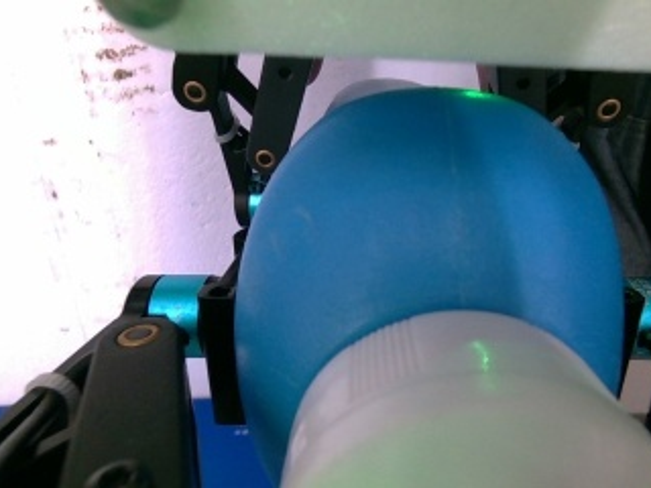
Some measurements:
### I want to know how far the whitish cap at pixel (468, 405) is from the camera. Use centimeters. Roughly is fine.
5 centimeters

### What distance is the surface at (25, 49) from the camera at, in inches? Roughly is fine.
10 inches

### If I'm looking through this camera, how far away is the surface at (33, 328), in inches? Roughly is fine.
12 inches

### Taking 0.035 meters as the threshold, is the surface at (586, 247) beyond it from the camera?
Yes

